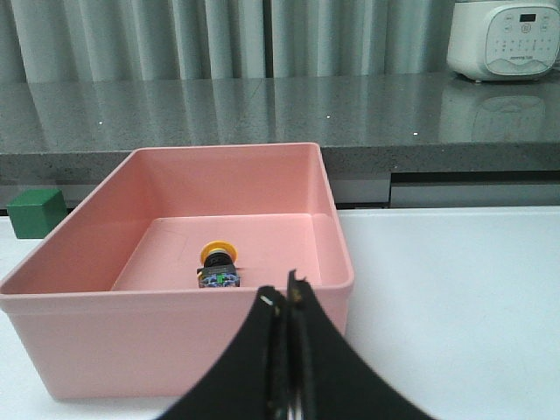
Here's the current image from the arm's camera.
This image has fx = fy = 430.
(1) Give me the range from the camera to the spot at pixel x=92, y=136. Round it.
Solution: about 64 centimetres
(2) Please determine how far apart the spot at pixel x=92, y=136 and the spot at pixel x=513, y=59 are. Round it.
Solution: about 81 centimetres
(3) Between the spot at pixel x=42, y=45 and the spot at pixel x=298, y=346, which is further from where the shot was taken?
Solution: the spot at pixel x=42, y=45
